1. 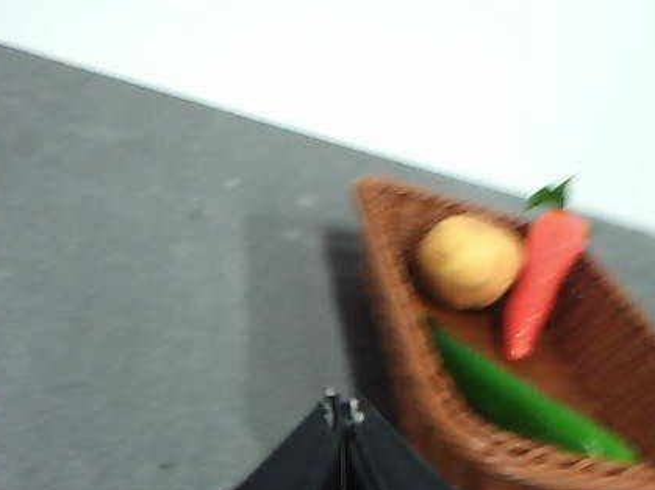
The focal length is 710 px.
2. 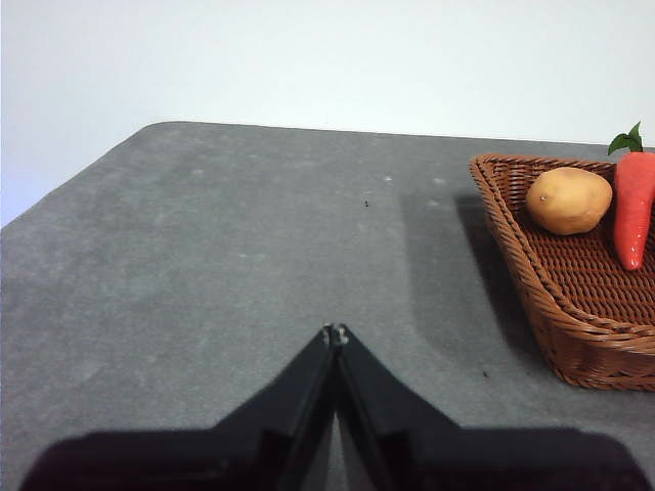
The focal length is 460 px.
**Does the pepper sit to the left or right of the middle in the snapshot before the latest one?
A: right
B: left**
A: right

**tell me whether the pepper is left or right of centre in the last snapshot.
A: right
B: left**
A: right

